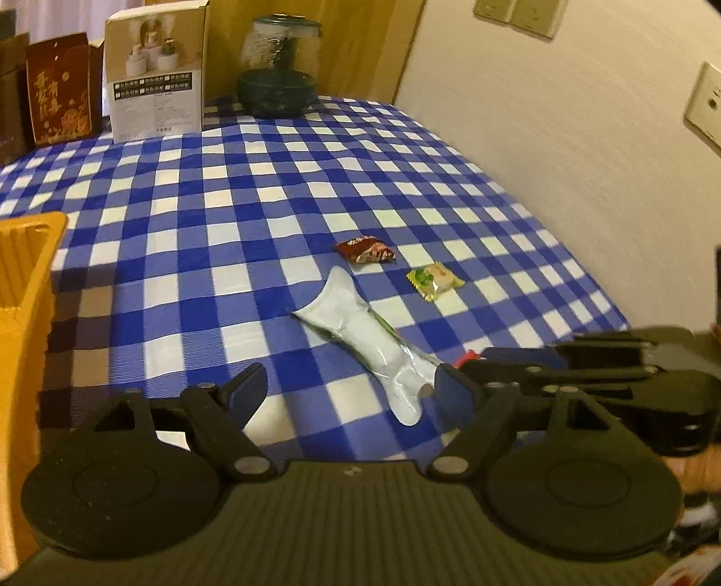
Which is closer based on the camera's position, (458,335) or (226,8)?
(458,335)

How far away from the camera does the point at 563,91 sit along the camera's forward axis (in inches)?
13.27

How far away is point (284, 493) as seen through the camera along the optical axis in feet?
0.17

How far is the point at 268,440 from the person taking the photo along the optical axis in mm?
169

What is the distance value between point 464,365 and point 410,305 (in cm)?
8.3

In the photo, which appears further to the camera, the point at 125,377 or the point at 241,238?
the point at 241,238

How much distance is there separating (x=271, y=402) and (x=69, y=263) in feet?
0.70

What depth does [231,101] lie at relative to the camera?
0.48 m

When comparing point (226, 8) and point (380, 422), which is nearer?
point (380, 422)

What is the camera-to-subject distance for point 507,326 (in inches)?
10.82

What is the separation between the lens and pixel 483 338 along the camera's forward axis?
0.26 meters

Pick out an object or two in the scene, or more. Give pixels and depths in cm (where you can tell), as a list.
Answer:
- long white snack packet (361,335): 22.5 cm
- yellow-green candy (434,281): 27.4 cm
- orange bin (25,271)
- wall (565,135): 36.0 cm
- dark red candy (365,249): 27.7 cm
- white carton (157,71): 29.9 cm

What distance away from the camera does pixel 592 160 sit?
13.22 inches

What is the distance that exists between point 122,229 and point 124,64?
0.24 meters

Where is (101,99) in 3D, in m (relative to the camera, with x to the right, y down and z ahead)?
(-0.384, -0.286, 0.327)

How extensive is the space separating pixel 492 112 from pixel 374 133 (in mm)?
197

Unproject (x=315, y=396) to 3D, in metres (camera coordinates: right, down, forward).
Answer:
(-0.027, 0.062, 0.195)

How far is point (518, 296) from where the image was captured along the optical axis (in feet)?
1.00
